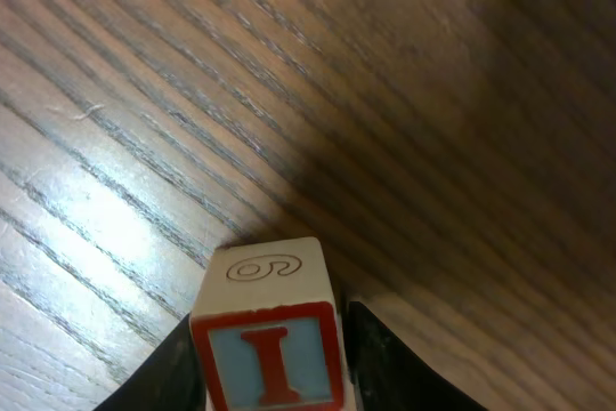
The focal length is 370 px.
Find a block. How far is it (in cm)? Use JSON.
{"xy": [264, 321], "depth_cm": 7.4}
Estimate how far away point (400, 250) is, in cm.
10.0
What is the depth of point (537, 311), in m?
0.10
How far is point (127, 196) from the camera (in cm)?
9.8
